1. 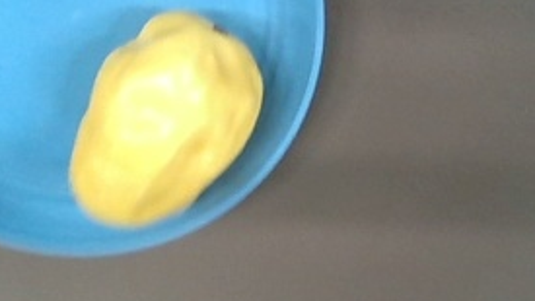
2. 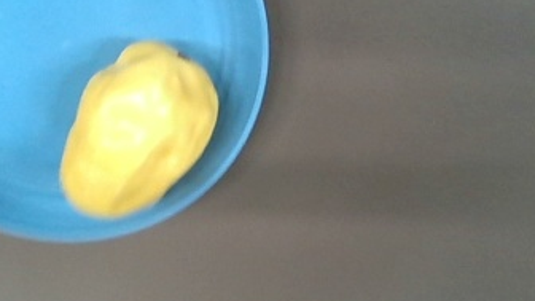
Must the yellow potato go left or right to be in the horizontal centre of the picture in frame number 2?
right
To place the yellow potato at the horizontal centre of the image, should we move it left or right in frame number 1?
right
